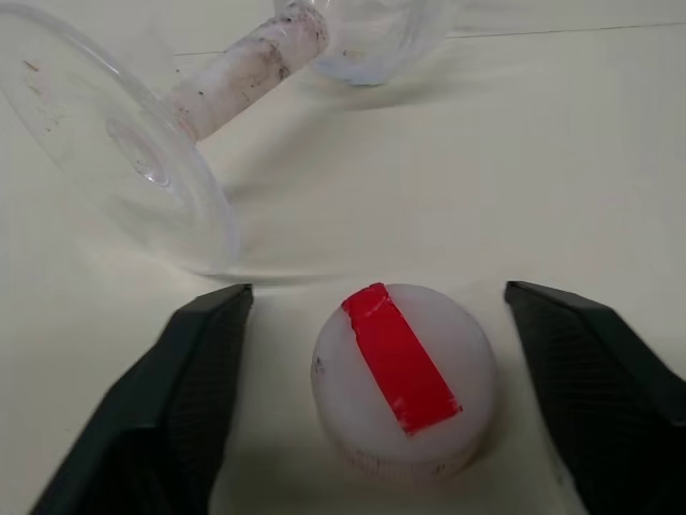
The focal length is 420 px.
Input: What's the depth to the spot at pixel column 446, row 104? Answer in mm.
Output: 163 mm
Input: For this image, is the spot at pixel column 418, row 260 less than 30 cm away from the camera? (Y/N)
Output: Y
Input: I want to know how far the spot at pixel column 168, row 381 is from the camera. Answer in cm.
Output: 6.0 cm
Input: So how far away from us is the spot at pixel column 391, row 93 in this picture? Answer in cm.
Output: 16.6 cm
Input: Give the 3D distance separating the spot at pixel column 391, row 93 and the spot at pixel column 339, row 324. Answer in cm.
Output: 11.2 cm
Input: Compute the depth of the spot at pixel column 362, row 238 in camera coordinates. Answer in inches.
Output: 4.7 in
